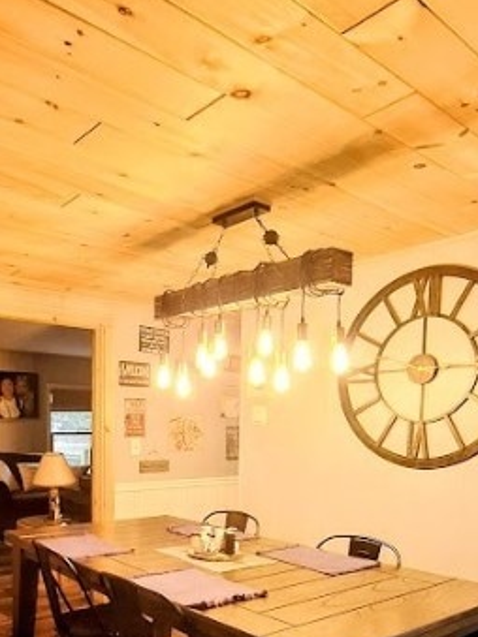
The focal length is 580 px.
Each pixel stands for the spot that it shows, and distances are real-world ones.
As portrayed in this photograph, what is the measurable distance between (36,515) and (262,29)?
5813 millimetres

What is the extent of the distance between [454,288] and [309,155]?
1359mm

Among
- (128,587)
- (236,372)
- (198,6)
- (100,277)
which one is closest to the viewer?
(198,6)

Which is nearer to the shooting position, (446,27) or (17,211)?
(446,27)

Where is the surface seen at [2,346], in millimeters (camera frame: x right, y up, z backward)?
(-3111, -416, -7412)

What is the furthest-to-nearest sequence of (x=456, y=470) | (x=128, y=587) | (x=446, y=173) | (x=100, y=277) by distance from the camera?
(x=100, y=277) > (x=456, y=470) > (x=446, y=173) > (x=128, y=587)

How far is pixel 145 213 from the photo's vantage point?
2696 mm

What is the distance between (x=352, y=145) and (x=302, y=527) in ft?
7.76

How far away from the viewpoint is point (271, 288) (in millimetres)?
2340

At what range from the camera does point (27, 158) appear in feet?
7.11

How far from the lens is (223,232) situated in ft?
9.54

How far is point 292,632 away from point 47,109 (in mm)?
1697

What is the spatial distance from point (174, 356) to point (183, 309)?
2.00 m

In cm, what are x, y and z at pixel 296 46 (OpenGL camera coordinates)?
(12, 61, -163)

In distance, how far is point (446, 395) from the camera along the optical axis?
3.07m

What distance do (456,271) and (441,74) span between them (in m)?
1.56

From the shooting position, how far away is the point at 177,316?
108 inches

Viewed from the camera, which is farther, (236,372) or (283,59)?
(236,372)

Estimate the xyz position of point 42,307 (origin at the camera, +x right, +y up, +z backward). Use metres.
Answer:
(-1.36, 0.04, -3.98)

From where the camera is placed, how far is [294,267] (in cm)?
229

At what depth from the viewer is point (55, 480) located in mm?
3562

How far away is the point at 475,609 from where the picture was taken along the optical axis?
1.84m

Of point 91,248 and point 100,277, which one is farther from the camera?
point 100,277
